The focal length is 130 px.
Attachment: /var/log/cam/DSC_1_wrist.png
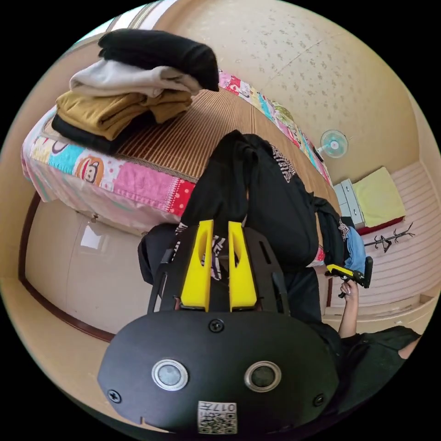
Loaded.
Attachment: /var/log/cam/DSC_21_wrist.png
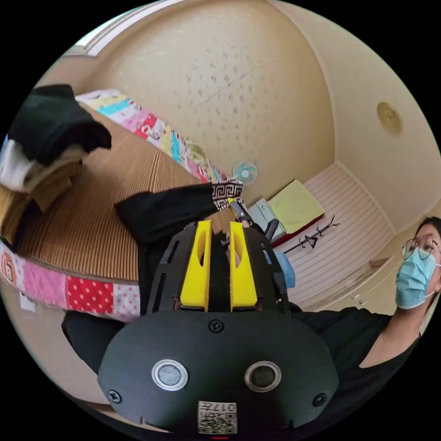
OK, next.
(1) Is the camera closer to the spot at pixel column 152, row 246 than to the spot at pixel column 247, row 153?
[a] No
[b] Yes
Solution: [b] Yes
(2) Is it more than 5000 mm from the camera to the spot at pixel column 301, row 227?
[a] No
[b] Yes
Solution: [a] No
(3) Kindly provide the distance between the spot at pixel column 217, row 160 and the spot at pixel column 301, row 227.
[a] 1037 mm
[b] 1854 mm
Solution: [b] 1854 mm
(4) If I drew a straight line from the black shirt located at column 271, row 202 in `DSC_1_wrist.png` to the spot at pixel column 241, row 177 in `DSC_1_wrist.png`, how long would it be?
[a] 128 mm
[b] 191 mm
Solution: [a] 128 mm
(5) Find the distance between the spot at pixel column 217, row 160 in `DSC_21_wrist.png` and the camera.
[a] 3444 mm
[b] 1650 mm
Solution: [b] 1650 mm
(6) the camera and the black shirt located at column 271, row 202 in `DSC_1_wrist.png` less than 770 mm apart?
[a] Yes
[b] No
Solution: [a] Yes
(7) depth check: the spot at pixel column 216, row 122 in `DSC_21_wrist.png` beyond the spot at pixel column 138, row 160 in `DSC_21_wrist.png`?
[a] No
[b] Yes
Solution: [b] Yes
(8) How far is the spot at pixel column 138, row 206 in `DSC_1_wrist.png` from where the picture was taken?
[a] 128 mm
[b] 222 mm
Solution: [b] 222 mm
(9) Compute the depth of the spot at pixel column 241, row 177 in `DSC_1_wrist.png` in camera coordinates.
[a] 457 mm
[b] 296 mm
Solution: [b] 296 mm
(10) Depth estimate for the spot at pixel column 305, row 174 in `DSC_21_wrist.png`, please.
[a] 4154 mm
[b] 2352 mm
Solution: [b] 2352 mm
